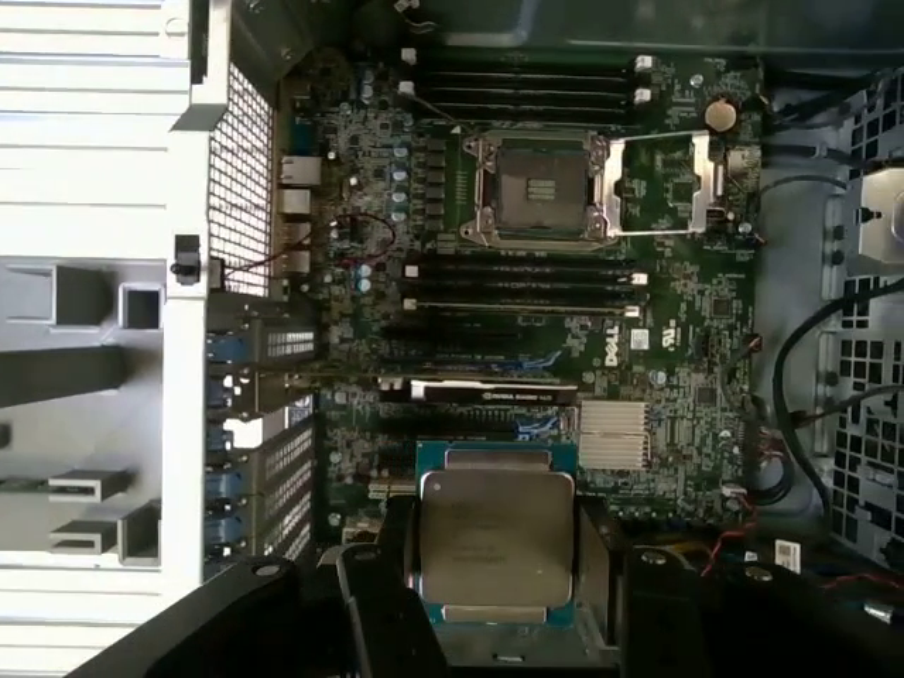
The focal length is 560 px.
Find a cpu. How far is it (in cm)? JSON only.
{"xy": [497, 537], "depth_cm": 15.6}
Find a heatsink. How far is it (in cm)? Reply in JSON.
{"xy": [612, 432], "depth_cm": 36.4}
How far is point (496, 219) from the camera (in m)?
0.361
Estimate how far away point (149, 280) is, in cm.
38.4
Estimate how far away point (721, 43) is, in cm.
35.0
